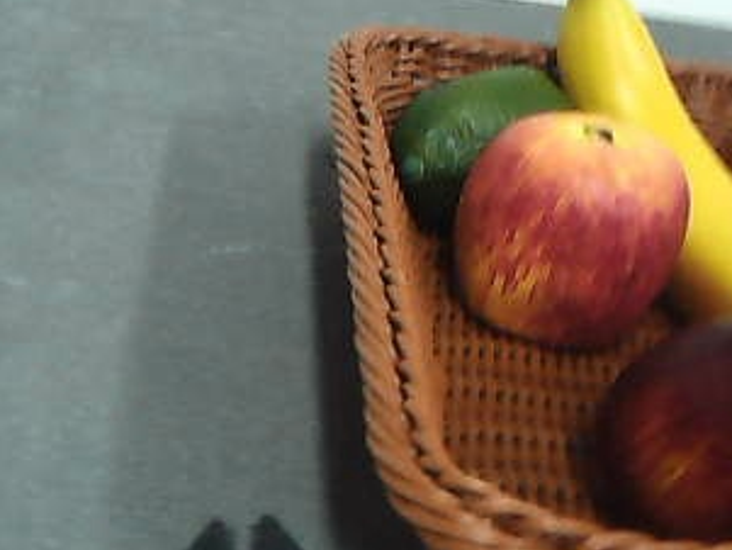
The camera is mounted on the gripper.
Input: How much further away from here is the spot at pixel [1, 23] than the spot at pixel [222, 259] (centimetres)? Return JSON.
Output: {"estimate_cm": 15.2}
Input: Please report the distance between the lens and the spot at pixel [652, 191]. Answer in centimetres. Return JSON.
Output: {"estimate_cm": 33.8}
Input: is the camera less than 30 centimeters away from the spot at pixel [110, 127]
Return JSON.
Output: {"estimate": false}
Input: Taking 90 centimeters as the threshold, is the spot at pixel [283, 20] beyond it from the camera? Return JSON.
Output: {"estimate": false}
Input: the depth at the spot at pixel [134, 23] (centimetres)? Return JSON.
Output: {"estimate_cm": 58.1}
Input: The spot at pixel [110, 127] to the spot at pixel [1, 23], how far (centimetres)? Return JSON.
Output: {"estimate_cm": 12.6}
